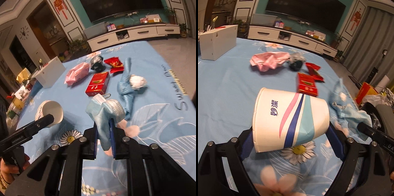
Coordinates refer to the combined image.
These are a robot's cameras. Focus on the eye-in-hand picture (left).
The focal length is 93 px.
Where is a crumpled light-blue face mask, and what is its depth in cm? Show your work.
Position in the image: (104, 111)
Endpoints: (96, 125), (124, 112)
Size in the image = √((124 - 96)² + (125 - 112)²) = 31 px
Real size ≈ 3.7 cm
Distance = focal length × real size / size in the image = 93 × 3.7 / 31 = 11.1 cm
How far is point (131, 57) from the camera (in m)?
0.354
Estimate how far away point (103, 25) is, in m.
1.421
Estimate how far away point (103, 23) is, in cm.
138.0
